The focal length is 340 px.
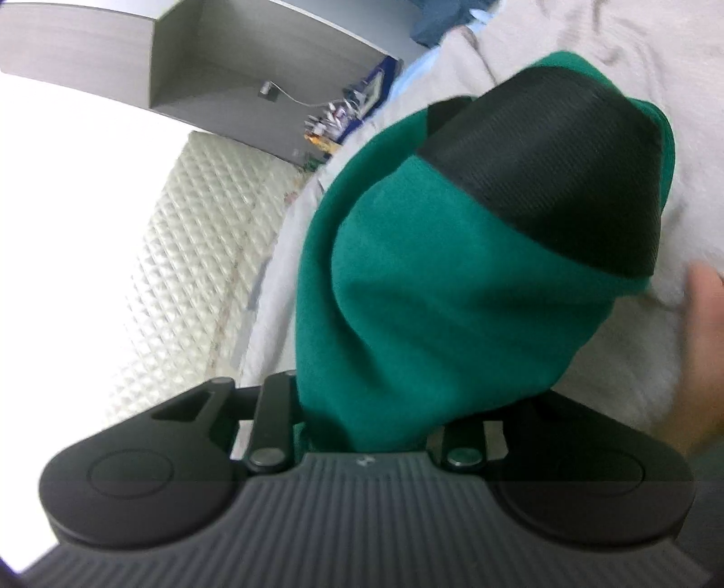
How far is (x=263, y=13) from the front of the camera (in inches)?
38.43

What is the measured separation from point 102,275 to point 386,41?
1452 millimetres

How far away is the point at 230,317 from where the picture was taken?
101.7 cm

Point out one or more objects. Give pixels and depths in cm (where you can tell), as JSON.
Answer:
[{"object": "quilted headboard", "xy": [204, 249], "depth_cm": 101.9}, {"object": "white bed cover", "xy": [611, 362]}]

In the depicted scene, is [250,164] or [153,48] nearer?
[153,48]

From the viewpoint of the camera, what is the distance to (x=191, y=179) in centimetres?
104.6

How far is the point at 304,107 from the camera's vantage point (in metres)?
1.400

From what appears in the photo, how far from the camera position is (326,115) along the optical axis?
141.5cm

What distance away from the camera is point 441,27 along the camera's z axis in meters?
1.114

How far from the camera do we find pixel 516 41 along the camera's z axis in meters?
0.319

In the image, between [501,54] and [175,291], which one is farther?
[175,291]

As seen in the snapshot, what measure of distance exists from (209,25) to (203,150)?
2.007 feet

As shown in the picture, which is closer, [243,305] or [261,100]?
[243,305]

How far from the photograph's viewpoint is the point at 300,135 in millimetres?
1371

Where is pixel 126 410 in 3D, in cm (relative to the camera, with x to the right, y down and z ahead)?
(-75.4, 39.9, 79.2)

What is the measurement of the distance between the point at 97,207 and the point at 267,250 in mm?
714

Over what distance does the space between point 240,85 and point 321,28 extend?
0.475 metres

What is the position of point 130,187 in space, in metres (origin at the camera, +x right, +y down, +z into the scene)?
(-0.904, -0.367, 1.007)
